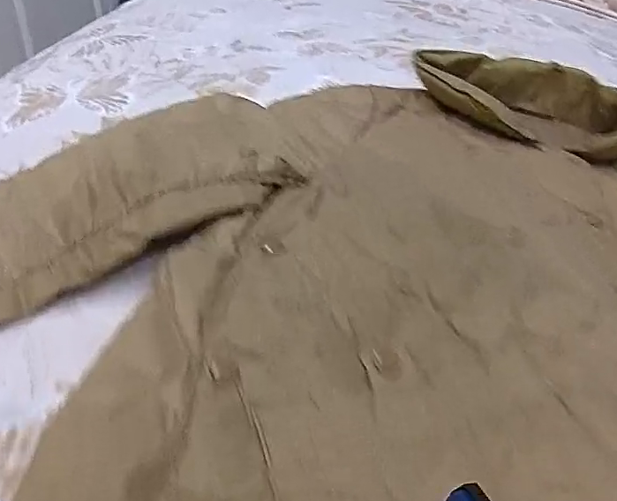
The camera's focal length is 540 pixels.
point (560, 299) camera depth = 28.7 cm
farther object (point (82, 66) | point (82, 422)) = Point (82, 66)
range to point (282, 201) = 34.8 cm
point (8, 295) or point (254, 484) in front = Point (254, 484)
